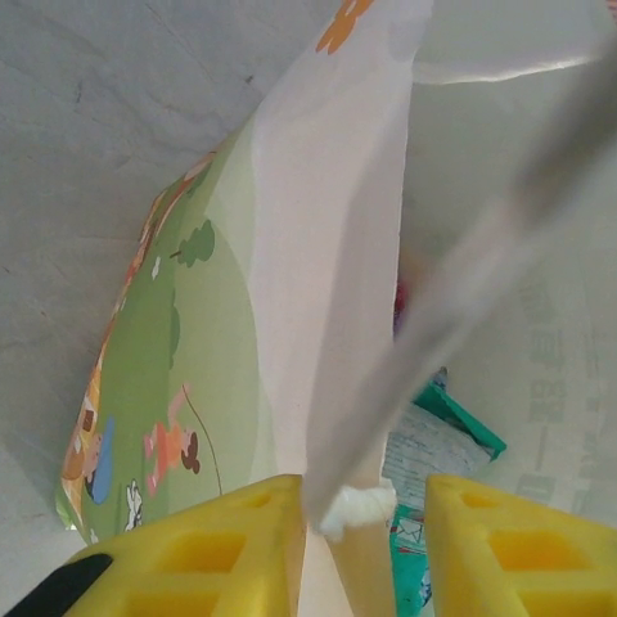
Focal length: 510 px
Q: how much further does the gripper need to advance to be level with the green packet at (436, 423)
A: 11.6 cm
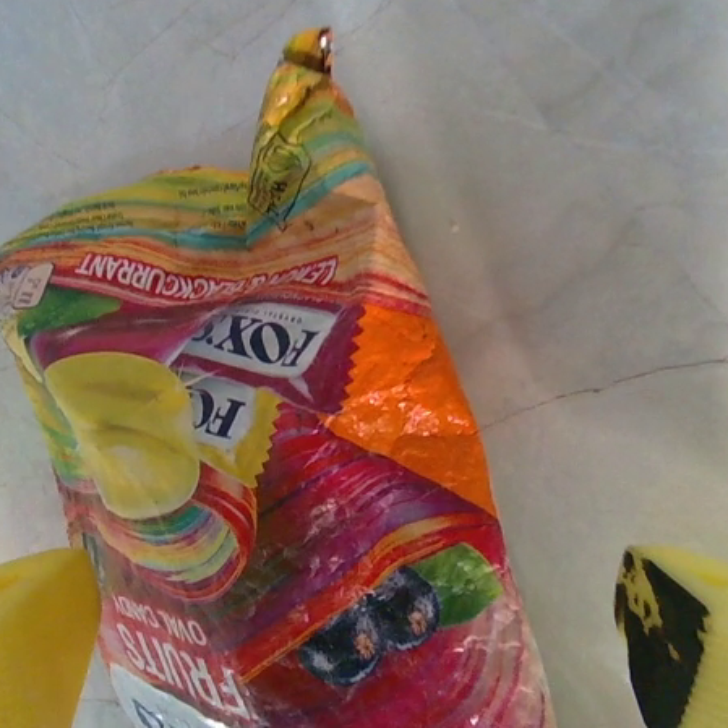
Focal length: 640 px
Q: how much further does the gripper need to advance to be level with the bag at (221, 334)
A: 2.4 cm
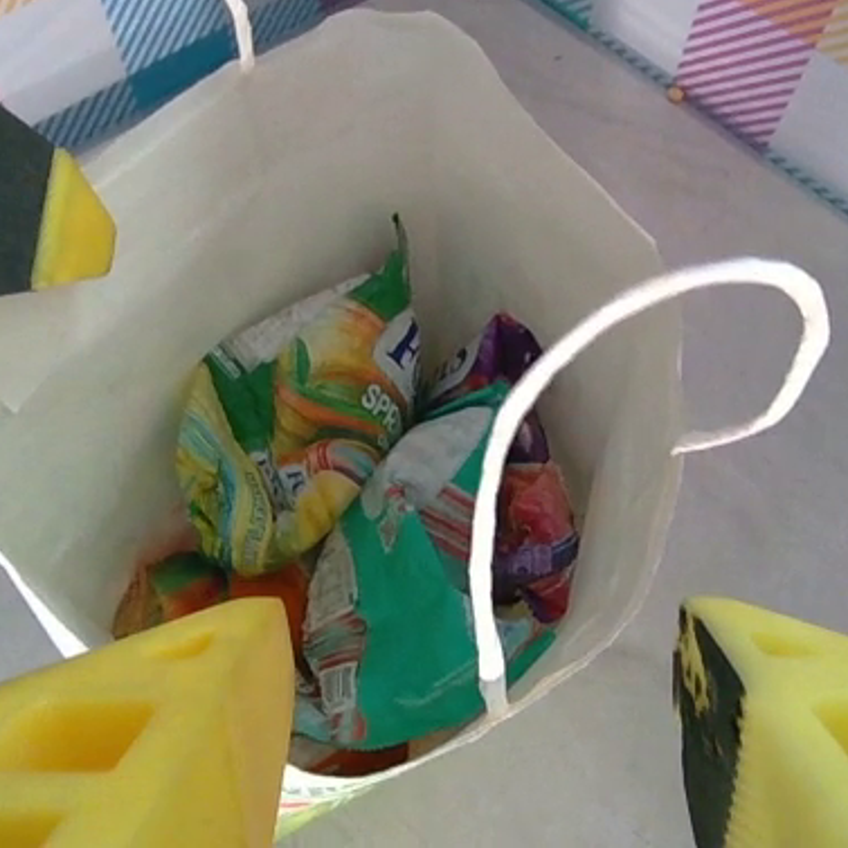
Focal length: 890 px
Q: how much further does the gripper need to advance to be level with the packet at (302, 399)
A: 22.6 cm
